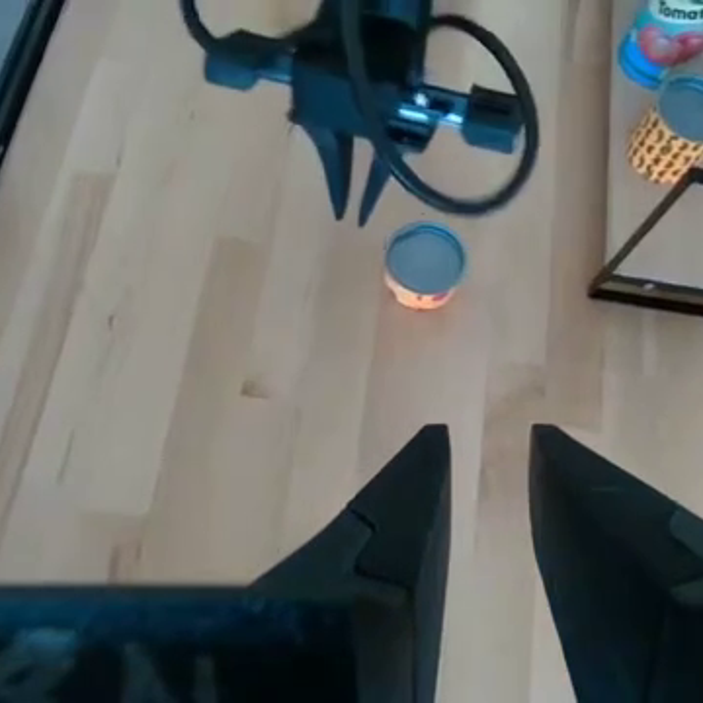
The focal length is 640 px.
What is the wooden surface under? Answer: The wooden surface is under a short can standing below the tips of another gripper.
Forward distance along the gripper's pointing direction, fingertips to the short can @ (426, 264) in inches? Format: JSON Answer: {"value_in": 15.6}
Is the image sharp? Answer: No, the image is somewhat soft and blurry.
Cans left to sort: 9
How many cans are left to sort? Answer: 9 cans
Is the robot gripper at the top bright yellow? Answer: No, it's black.
